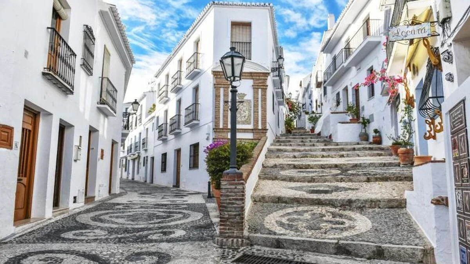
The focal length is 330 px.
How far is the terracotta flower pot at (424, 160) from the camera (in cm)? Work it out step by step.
Endpoints: (413, 160), (431, 159)
Physical size ≈ 35.8 cm
Size in the image = √((431 − 413)² + (160 − 159)²) = 18 px
Distance from the camera = focal length × physical size / size in the image = 330 × 35.8 / 18 = 656.3 cm
